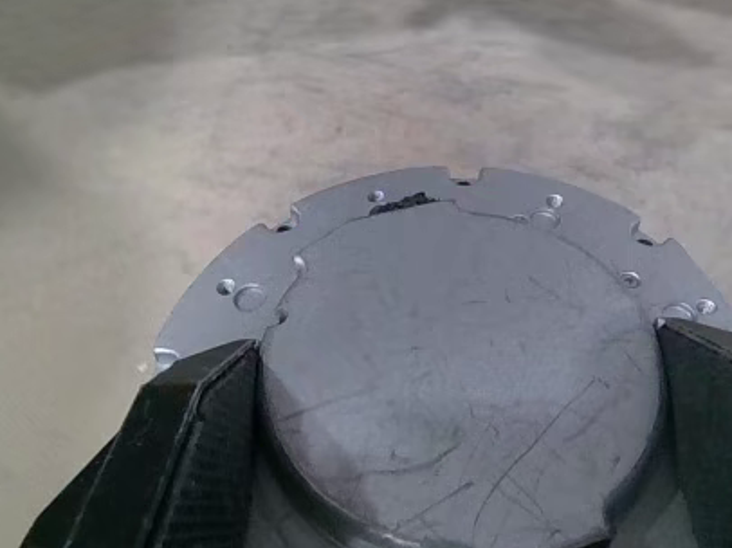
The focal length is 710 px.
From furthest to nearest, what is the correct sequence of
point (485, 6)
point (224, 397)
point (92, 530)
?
point (485, 6) > point (224, 397) > point (92, 530)

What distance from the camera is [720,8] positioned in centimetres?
21.0

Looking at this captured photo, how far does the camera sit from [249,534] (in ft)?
0.294

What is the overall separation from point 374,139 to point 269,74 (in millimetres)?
43

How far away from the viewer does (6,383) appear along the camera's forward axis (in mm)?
151

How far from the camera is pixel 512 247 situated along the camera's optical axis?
110 mm

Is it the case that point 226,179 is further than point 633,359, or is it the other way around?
point 226,179

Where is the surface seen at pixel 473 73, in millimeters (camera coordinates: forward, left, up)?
(202, -31, 57)

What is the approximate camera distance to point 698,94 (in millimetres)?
187

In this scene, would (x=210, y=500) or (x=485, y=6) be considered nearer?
(x=210, y=500)

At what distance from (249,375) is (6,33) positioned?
0.640 ft

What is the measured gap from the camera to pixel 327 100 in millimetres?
200

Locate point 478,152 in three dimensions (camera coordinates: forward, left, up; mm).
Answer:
(182, -29, 31)

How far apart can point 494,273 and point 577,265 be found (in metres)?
0.013

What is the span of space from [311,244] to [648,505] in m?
0.064

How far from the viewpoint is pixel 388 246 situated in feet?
0.368

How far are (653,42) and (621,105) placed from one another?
0.031m

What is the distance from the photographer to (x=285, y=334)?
0.338 feet

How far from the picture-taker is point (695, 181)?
0.168m

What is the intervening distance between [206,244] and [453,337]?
87 millimetres

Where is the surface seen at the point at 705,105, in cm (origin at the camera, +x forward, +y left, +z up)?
(18.4, -9.0, 4.4)

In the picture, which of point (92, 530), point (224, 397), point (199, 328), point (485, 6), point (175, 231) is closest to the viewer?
point (92, 530)

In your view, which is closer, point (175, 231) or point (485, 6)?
point (175, 231)
